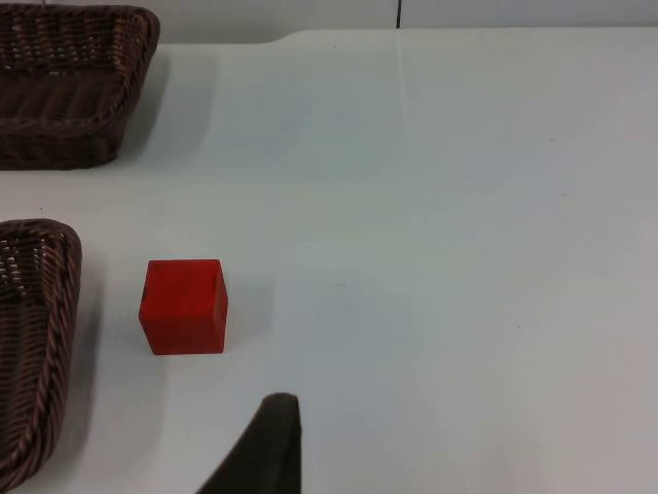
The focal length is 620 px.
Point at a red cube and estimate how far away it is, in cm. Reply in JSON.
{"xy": [183, 305], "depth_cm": 40.8}
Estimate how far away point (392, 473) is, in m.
0.39
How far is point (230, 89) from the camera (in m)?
0.65
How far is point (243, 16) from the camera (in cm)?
71.2
